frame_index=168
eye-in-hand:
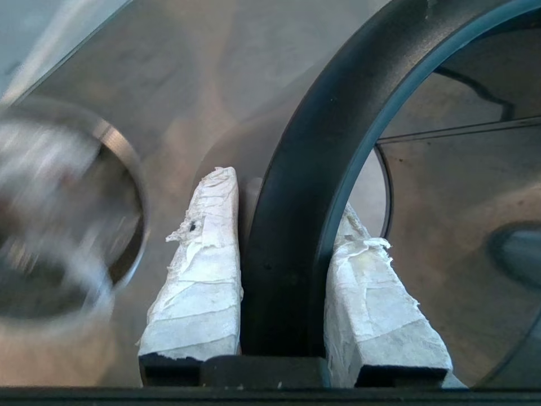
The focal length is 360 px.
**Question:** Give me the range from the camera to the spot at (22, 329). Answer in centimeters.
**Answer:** 30.8 cm

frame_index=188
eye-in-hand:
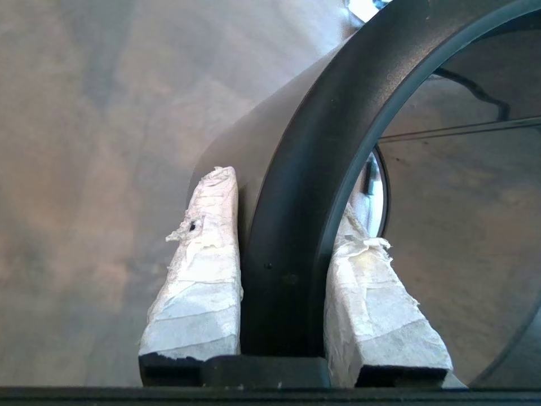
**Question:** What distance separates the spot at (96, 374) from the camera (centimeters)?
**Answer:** 59.1 cm

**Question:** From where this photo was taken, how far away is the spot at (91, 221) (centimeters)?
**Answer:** 59.0 cm

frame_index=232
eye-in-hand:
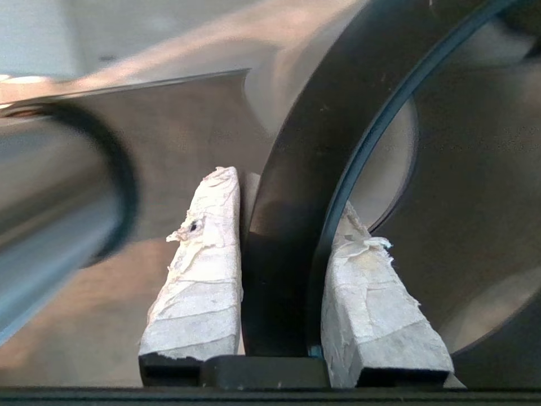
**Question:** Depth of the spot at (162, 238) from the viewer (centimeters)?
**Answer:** 50.3 cm

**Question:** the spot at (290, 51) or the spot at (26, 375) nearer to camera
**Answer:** The spot at (290, 51)

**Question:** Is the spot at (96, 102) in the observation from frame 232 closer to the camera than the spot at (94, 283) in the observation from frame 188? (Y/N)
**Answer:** Y

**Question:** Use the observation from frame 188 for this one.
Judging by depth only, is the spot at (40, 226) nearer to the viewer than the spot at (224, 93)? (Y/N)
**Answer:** Y

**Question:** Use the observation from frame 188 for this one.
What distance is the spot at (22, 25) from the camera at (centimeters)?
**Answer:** 51.8 cm

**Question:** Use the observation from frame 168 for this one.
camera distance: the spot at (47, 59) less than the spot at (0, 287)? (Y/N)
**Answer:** N

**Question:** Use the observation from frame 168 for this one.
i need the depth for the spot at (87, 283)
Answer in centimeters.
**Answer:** 32.3 cm

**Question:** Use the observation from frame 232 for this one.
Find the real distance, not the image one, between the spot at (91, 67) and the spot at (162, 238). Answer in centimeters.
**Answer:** 24.0 cm

